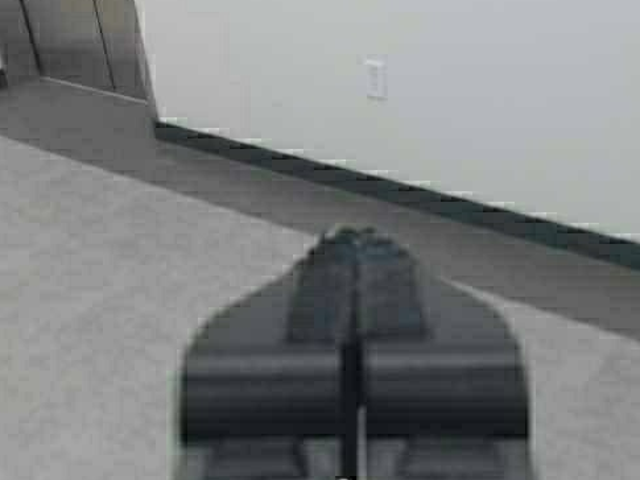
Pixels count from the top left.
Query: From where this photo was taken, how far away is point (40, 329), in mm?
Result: About 2071 mm from the camera.
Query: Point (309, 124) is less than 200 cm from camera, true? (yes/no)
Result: no
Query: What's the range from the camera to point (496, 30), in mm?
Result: The camera is 2029 mm from point (496, 30).
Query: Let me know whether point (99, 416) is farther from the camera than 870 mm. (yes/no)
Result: yes
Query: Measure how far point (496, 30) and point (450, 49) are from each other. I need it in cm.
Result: It comes to 14.4 cm.
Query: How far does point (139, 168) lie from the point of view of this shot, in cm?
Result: It's 282.9 cm away.
